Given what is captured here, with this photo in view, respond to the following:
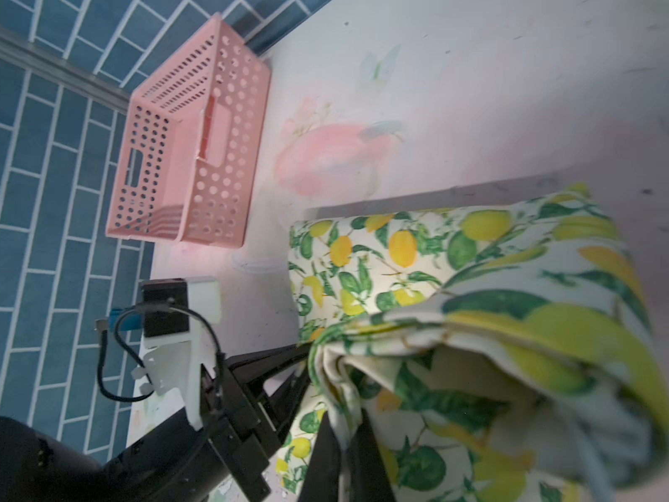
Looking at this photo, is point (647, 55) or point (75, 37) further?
point (75, 37)

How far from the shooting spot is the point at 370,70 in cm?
28.5

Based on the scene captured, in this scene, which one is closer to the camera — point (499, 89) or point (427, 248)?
point (427, 248)

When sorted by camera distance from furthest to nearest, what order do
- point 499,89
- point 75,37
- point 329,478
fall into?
1. point 75,37
2. point 499,89
3. point 329,478

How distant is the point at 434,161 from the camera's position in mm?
225

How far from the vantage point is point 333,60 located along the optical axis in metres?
0.323

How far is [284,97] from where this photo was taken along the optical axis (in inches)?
14.63

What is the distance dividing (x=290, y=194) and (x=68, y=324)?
0.520 meters

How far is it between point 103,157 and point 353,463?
735 millimetres

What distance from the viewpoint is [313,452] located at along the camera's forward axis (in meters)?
0.066

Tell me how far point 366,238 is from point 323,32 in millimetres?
274

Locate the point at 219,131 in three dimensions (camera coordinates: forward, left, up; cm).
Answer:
(34.1, 13.4, 13.0)

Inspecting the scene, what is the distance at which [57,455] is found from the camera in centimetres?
13.1

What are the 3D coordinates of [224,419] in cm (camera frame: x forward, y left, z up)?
(17.4, 6.8, -9.8)

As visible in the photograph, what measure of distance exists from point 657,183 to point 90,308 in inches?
30.48

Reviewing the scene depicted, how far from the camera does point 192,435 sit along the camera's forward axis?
0.179 m

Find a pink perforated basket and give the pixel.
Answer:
(190, 147)

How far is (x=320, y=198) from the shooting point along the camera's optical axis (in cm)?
30.2
